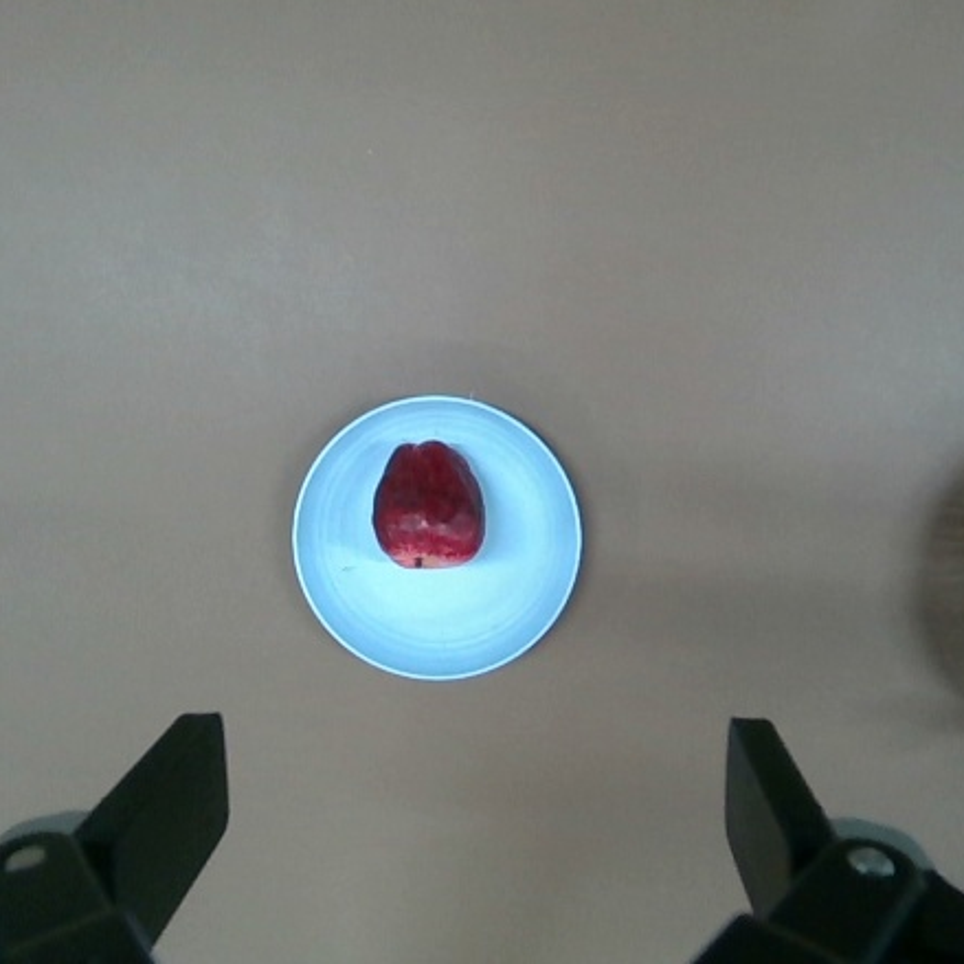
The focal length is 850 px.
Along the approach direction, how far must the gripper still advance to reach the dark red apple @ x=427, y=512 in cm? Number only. 37.2
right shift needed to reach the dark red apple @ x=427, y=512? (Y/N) N
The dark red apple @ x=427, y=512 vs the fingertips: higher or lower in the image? higher
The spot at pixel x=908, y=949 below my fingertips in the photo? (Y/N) Y
